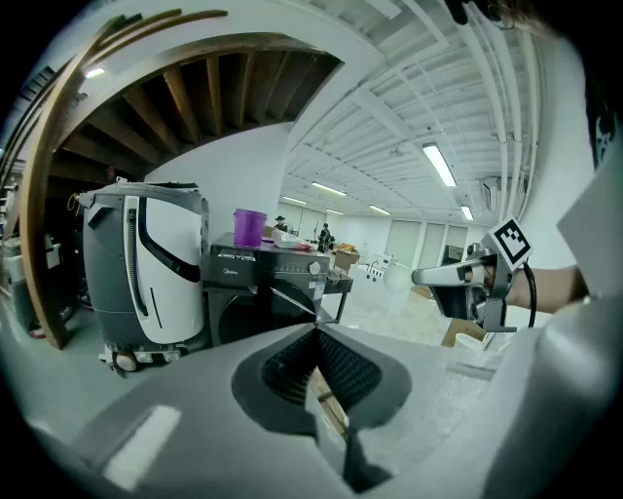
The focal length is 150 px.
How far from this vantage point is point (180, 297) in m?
0.60

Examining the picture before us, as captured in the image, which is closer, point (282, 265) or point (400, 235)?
point (282, 265)

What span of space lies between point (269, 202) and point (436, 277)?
2.14m

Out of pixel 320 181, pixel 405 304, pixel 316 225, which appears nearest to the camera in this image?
pixel 405 304

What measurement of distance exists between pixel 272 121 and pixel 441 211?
5.21 m

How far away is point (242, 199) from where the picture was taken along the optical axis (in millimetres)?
1792

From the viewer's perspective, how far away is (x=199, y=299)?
2.430ft

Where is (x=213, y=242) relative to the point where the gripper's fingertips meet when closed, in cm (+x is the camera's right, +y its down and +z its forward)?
(-44.1, -9.1, 46.4)

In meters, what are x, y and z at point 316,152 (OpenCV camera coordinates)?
(0.088, -2.002, 2.667)

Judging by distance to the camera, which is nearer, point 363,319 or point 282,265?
point 282,265

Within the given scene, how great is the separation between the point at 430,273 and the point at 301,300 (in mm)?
606

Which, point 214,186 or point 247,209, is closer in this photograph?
point 214,186

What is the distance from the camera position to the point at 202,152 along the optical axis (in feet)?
4.36

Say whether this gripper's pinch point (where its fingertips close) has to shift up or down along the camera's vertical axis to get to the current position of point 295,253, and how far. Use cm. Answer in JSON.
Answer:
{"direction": "up", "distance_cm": 3.8}

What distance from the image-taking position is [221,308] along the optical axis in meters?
0.56

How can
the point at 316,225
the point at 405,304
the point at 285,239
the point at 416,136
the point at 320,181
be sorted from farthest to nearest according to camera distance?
1. the point at 316,225
2. the point at 320,181
3. the point at 405,304
4. the point at 416,136
5. the point at 285,239

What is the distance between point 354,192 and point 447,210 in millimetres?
3019

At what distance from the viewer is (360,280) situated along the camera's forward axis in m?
3.34

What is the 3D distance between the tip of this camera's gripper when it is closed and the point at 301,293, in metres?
0.61

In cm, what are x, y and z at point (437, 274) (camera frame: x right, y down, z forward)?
(18.3, 3.5, 17.6)

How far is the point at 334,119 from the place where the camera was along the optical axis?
165.5 centimetres

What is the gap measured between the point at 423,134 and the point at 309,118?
59.62 inches

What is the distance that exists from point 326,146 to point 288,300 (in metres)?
2.84

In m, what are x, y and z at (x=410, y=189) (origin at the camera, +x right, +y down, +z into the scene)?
(2.520, -1.580, 3.225)

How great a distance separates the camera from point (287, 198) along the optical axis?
5.26 m

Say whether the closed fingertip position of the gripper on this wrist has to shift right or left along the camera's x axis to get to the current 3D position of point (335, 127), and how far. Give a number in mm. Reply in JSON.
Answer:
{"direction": "right", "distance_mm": 337}

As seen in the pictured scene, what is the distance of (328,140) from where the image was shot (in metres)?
2.23
